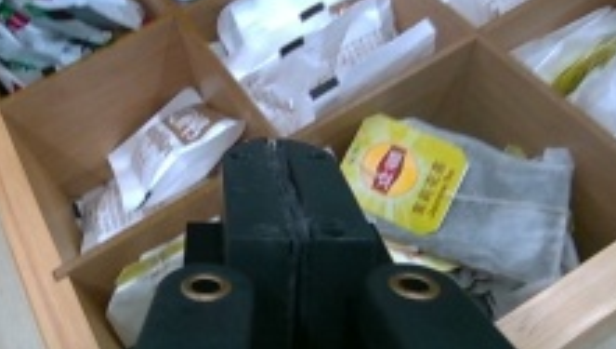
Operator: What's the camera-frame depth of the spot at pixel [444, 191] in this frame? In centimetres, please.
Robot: 17.7 centimeters.
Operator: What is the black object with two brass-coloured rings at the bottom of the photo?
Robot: It looks like the gripper that the camera is mounted on or held with.
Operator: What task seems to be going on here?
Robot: The gripper seems to be reaching into a divided box, perhaps to pick up or put down a teabag.
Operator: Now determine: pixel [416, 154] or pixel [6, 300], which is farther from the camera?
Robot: Pixel [6, 300].
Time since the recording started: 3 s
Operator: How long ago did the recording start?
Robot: The recording started 3 seconds ago.
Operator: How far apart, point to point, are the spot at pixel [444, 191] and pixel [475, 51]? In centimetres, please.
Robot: 4.5 centimeters.
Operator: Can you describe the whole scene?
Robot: A black gripper is held over a wooden box split into compartments. The compartments hold white printed packets and grey teabags, one with a bright yellow tag with a red logo. More packets can be seen in the compartments toward the top of the photo.
